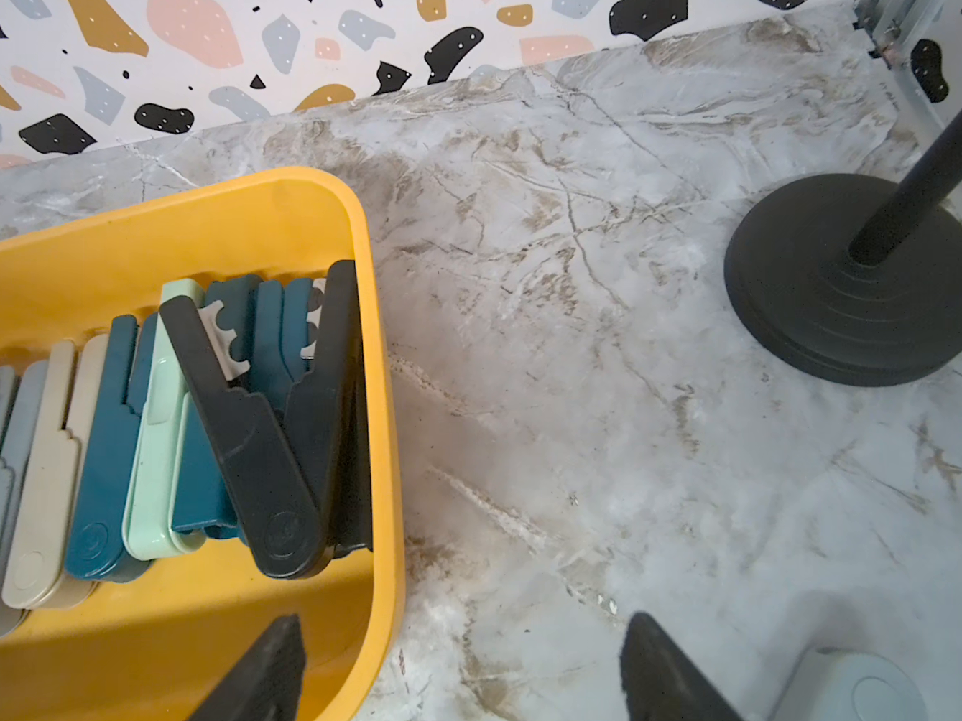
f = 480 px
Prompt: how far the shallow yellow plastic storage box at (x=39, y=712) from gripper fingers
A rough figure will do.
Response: 27 centimetres

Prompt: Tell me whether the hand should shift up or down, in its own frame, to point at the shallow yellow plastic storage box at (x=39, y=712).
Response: down

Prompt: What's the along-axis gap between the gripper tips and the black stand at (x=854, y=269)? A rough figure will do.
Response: 17 centimetres

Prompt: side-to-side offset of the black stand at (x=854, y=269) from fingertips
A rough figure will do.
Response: right by 19 centimetres

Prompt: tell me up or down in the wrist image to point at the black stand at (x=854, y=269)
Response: up

